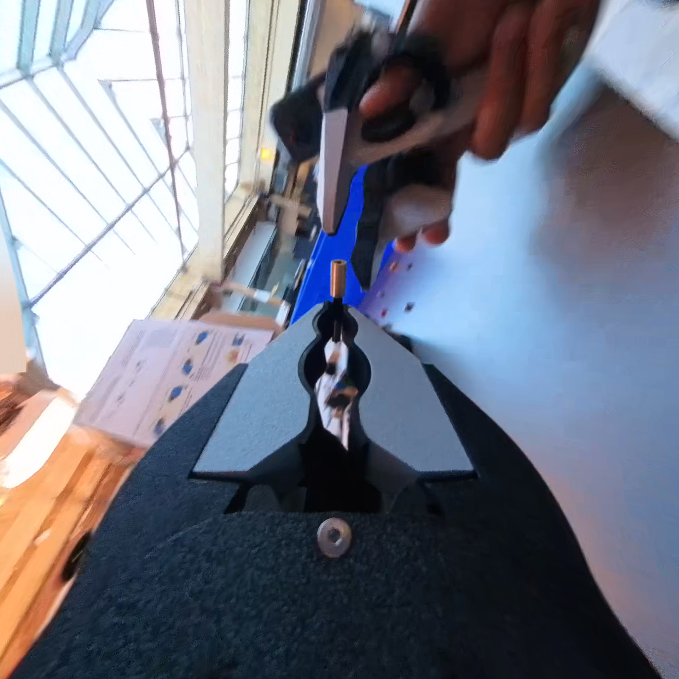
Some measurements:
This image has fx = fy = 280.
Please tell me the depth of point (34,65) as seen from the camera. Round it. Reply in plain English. Roughly 4.2 m from the viewpoint.
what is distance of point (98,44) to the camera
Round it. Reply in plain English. It's roughly 4.8 m from the lens.
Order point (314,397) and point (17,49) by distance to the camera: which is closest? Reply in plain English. Point (314,397) is in front.
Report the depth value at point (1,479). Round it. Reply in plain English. Estimated at 2.4 m.
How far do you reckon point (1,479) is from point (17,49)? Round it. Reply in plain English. Approximately 5.7 m.
